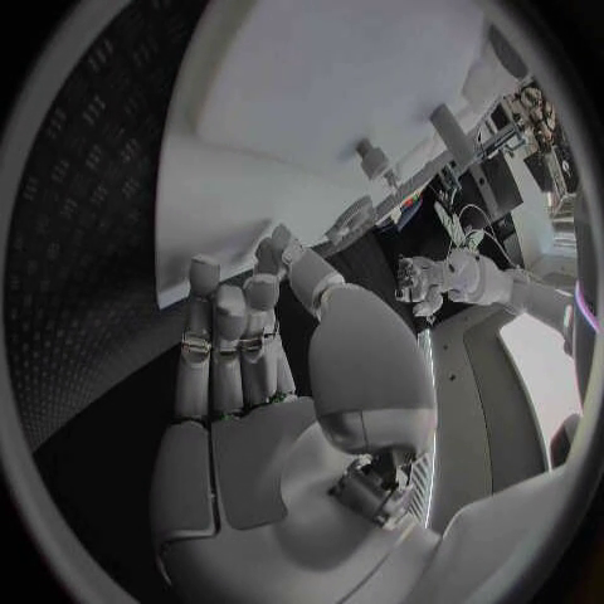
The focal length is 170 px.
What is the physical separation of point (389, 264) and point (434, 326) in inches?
46.00

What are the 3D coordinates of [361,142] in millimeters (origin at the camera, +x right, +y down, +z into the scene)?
(35, -68, 72)

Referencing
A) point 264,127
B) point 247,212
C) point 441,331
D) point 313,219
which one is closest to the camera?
point 264,127

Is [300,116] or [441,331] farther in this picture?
[441,331]

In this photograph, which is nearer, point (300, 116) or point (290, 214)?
point (300, 116)

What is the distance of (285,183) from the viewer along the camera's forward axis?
8.1cm

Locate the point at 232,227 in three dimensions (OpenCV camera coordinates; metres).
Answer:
(-0.036, -0.033, 0.087)

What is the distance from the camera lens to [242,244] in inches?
4.43

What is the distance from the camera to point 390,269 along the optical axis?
2.243 meters

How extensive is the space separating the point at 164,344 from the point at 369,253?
1.974 meters

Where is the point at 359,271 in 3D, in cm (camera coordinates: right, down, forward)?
(55.9, -21.8, 145.1)

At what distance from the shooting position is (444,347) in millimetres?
1770

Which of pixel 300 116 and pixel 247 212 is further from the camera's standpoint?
pixel 247 212

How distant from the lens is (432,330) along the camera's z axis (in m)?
2.222

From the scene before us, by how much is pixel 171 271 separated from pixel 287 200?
0.078 meters

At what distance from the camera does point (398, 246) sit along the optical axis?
222.4 centimetres

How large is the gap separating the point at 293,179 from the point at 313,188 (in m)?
0.026

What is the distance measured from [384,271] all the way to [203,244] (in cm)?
227.3

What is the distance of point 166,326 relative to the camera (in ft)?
0.455

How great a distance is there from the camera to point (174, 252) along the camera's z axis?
71 millimetres

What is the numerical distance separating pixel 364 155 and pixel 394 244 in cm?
267.1

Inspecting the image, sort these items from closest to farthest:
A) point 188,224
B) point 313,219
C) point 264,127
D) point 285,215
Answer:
point 264,127 → point 188,224 → point 285,215 → point 313,219

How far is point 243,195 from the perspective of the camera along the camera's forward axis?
7.1 centimetres
